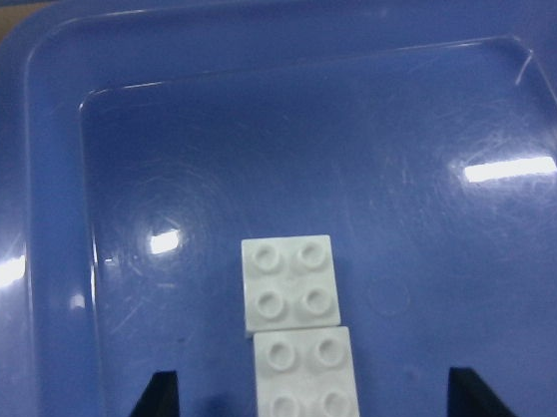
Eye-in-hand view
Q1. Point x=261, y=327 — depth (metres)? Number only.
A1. 0.153

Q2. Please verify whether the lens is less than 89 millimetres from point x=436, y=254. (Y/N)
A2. N.

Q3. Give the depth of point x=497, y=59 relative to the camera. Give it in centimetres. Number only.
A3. 22.9

